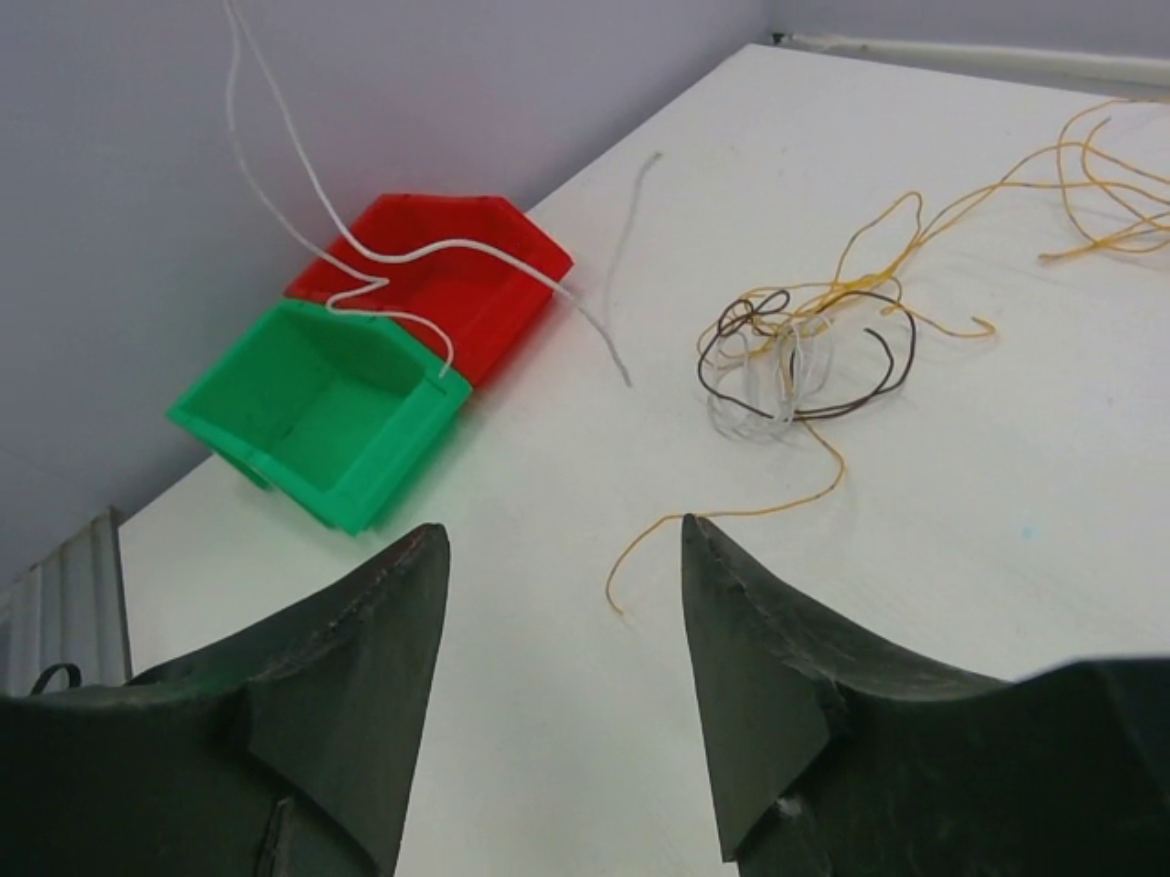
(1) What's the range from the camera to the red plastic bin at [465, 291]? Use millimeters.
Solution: About 580 mm.
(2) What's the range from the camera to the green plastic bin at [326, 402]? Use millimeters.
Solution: About 567 mm.
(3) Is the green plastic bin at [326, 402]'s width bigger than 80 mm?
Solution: Yes
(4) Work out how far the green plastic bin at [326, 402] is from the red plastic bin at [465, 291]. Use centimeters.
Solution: About 14.1 cm, straight-line.
